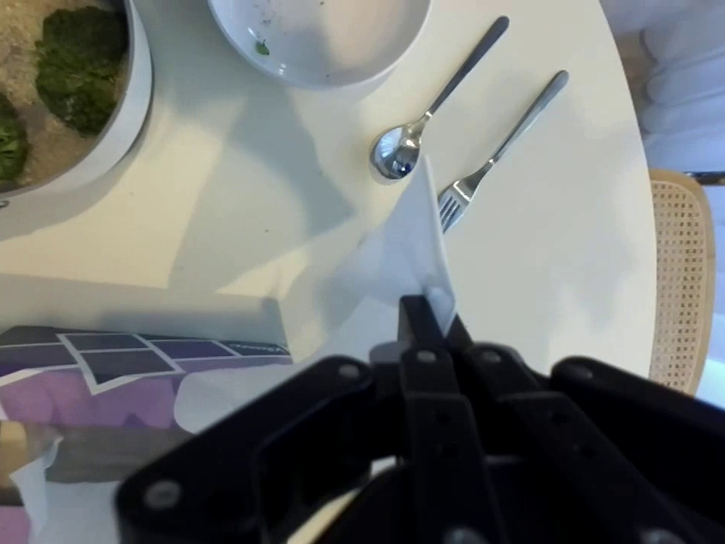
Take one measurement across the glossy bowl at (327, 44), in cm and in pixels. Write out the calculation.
Real size ≈ 14.3 cm
Edge pixels: (232, 44), (412, 44)
Apparent size = 412 - 232 = 180 px
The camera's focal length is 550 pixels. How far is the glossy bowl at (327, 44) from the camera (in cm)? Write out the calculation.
Distance = focal length * real size / apparent size = 550 * 14.3 / 180 = 43.7 cm
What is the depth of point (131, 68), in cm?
34.1
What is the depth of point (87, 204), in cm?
45.4
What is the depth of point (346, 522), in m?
0.084
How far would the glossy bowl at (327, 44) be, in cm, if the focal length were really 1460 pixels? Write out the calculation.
Distance = focal length * real size / apparent size = 1460 * 14.3 / 180 = 116.0 cm
